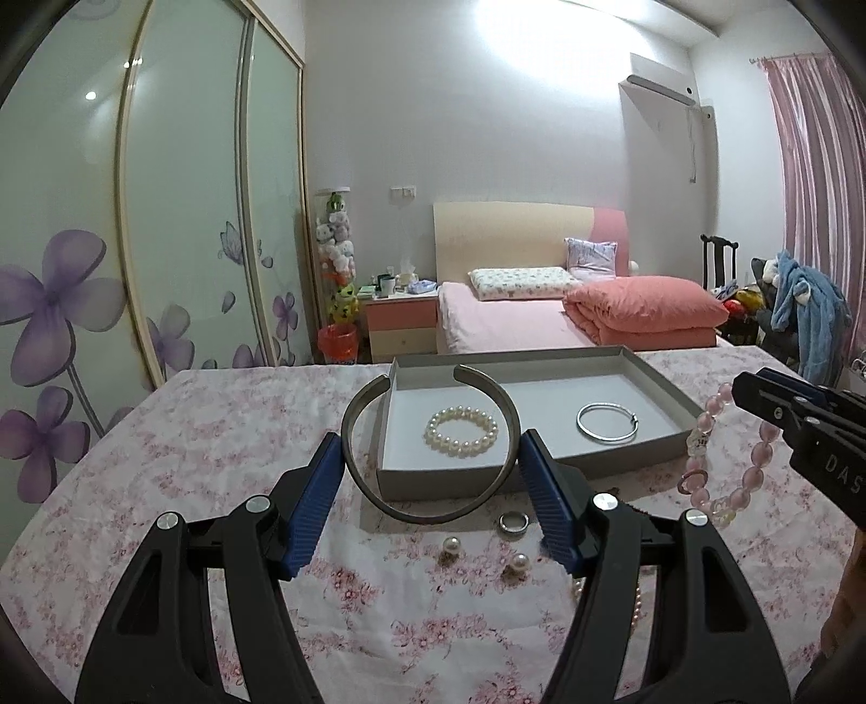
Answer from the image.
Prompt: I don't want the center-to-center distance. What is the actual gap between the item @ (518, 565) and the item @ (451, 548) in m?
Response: 0.03

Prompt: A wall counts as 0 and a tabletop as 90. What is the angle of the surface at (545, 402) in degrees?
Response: 89

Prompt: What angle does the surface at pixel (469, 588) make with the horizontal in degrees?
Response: 0

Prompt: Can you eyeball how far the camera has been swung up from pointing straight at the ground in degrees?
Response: 67

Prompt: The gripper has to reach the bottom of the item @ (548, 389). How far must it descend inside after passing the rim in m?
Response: 0.03

